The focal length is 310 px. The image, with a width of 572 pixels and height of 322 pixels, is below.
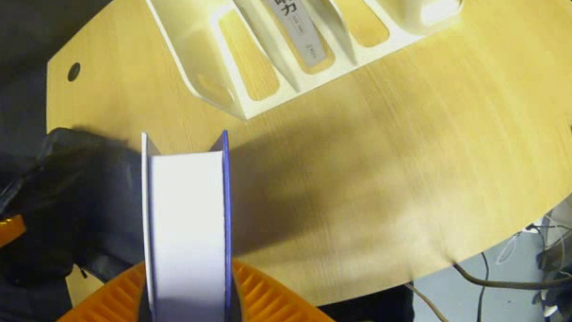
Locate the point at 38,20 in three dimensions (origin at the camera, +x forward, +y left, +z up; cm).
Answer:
(45.6, 54.8, 38.3)

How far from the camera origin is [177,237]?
115mm

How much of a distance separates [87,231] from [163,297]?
0.430 metres

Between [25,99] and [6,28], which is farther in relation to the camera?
[25,99]

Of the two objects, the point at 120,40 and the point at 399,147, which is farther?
the point at 120,40

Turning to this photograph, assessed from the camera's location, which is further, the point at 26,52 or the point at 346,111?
the point at 26,52

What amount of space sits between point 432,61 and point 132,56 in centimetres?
53.4

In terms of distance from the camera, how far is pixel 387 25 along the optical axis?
0.366 m

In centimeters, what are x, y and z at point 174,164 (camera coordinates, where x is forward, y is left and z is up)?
(11.9, 4.6, -0.2)

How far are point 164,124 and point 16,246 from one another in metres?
0.330

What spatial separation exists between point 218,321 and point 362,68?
0.364 m

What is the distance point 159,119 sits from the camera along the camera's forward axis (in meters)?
0.476

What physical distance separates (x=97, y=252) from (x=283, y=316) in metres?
0.486

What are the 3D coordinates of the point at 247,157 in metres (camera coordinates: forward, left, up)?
(0.421, 0.054, 0.006)

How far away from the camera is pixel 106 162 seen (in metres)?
0.405

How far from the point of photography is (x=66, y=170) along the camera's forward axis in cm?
32.1

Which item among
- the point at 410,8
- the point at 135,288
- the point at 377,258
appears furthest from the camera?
the point at 377,258

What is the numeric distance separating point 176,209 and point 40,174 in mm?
296

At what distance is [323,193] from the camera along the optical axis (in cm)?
38.4

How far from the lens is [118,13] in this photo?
543mm

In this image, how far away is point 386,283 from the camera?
344 mm

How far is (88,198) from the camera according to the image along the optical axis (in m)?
0.401

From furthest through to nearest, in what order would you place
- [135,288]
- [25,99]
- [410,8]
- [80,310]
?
[25,99]
[410,8]
[135,288]
[80,310]
